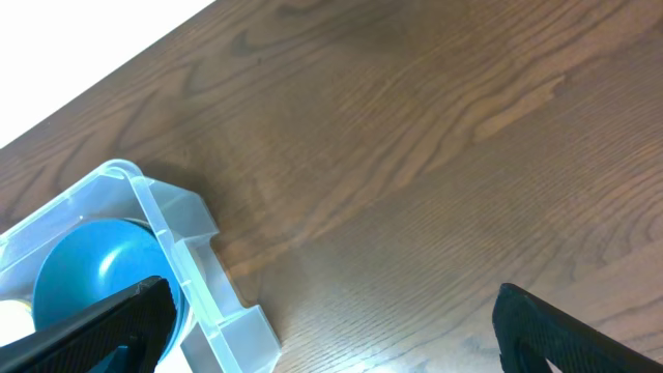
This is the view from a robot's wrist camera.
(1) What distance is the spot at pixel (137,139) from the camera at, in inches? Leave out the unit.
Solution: 18.3
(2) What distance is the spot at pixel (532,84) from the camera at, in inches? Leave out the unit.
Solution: 15.0
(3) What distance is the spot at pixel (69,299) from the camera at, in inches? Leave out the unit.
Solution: 14.5
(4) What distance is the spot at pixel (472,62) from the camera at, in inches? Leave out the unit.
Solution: 15.5
